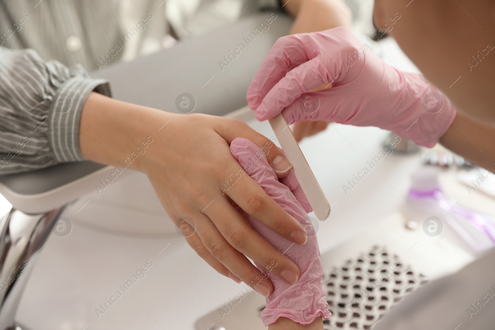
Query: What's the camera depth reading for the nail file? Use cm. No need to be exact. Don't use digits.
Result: thirty-three centimetres
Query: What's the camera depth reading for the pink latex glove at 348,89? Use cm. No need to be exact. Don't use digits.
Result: forty centimetres
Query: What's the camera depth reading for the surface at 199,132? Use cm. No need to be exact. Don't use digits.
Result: thirty-seven centimetres
